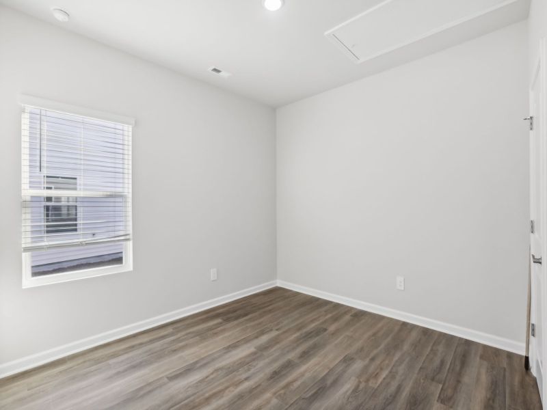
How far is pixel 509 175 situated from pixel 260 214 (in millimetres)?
2761

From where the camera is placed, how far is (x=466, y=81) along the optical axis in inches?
97.9

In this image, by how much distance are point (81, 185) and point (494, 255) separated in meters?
3.64

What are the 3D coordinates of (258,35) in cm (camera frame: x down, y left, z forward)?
(-149, 13, 240)

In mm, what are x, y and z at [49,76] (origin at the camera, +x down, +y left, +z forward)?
(-1044, 1814, 2207)

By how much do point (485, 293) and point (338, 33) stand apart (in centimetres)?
262

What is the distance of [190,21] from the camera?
2199 millimetres

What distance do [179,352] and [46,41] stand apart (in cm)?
278

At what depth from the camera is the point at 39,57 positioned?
7.10 feet

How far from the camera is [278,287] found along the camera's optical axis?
13.5 ft

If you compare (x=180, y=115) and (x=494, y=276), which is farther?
(x=180, y=115)

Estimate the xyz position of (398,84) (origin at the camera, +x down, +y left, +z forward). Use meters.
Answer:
(-1.29, -1.34, 2.92)

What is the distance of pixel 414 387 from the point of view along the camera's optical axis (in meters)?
1.87

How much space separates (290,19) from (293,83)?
1157 mm

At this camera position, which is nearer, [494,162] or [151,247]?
[494,162]

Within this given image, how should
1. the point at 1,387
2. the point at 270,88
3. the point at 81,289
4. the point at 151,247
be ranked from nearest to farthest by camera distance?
the point at 1,387
the point at 81,289
the point at 151,247
the point at 270,88

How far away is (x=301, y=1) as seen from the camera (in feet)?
6.56

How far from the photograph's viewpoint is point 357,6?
2.04m

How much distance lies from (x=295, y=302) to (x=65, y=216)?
2608mm

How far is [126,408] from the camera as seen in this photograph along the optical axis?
1.70 meters

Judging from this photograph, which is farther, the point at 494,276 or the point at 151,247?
the point at 151,247

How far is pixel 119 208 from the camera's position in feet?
8.64

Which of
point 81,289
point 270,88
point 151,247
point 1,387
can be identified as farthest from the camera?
point 270,88
